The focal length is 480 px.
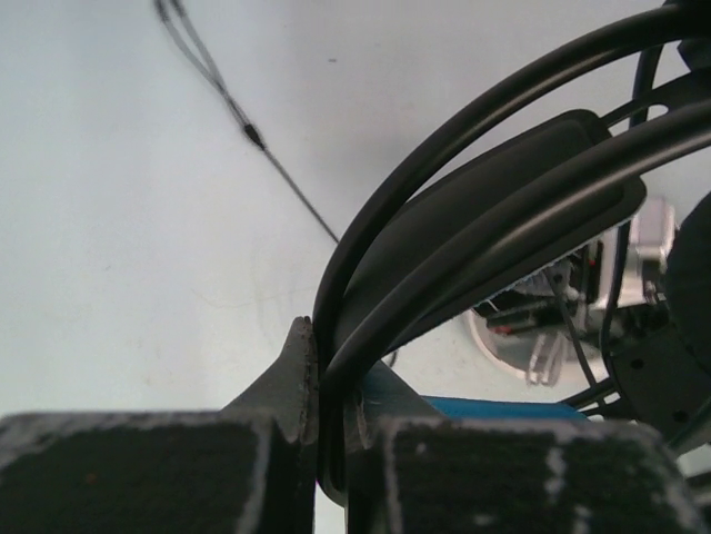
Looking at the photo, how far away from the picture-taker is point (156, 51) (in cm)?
56.4

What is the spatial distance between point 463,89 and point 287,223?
305mm

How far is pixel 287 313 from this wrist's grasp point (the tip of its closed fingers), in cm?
40.4

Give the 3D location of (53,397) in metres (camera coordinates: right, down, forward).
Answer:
(-0.311, 0.134, 0.479)

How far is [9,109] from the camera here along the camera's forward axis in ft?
1.694

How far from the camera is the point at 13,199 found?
1.647ft

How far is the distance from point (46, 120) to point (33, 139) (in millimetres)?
26

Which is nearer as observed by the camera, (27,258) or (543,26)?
(27,258)

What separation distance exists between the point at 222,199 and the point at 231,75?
159mm

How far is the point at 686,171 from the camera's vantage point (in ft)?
2.308

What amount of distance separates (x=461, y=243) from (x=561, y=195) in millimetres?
19

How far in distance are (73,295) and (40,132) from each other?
18.8 centimetres

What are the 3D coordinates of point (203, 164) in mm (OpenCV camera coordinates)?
(-178, -120, 553)

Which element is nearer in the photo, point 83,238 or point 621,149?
point 621,149

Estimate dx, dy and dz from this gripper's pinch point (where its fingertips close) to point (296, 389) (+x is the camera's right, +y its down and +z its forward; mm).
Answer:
(-4, 4, -63)

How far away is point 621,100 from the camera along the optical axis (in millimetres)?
697

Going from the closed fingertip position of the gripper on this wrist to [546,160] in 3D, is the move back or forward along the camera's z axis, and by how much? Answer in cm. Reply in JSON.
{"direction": "back", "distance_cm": 4.3}

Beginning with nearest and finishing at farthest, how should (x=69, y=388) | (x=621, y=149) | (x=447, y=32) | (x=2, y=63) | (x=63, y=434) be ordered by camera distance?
1. (x=63, y=434)
2. (x=621, y=149)
3. (x=69, y=388)
4. (x=2, y=63)
5. (x=447, y=32)

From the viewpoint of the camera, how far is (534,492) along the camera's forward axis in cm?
3.1

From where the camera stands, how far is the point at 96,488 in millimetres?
30

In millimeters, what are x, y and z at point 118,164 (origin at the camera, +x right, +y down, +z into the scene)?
(-270, -117, 532)

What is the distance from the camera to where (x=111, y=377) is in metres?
0.493

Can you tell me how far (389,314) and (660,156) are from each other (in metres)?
0.053

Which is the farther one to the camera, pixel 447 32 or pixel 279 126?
pixel 447 32

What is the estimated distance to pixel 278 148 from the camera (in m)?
0.576

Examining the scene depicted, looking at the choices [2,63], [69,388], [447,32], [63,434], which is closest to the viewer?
[63,434]

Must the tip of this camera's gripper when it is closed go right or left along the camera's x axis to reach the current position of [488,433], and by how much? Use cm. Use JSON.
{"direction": "right", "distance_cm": 1.6}
